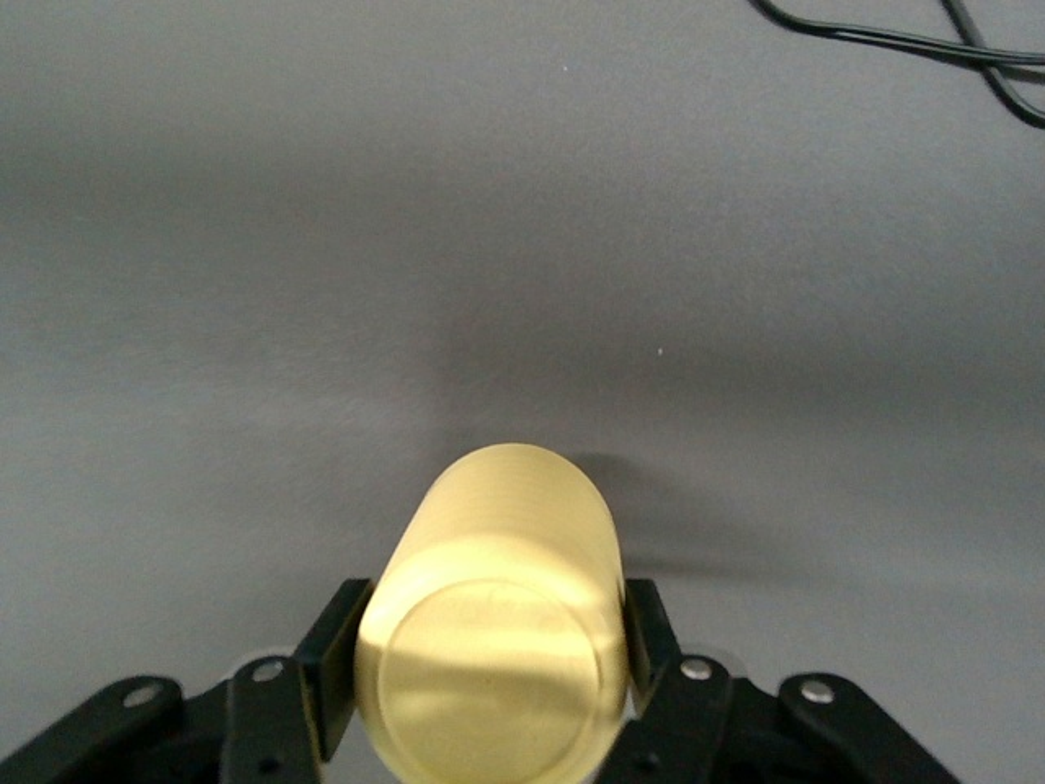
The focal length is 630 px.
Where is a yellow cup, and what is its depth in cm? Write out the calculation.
Pixel: (492, 652)
Opposite edges: (364, 614), (621, 614)
Size in the image = 621 - 364 = 257 px
True size: about 5.4 cm
Depth = focal length * true size / size in the image = 630 * 5.4 / 257 = 13.2 cm
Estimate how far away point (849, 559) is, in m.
0.24
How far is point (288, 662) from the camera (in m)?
0.12
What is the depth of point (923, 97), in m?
0.24
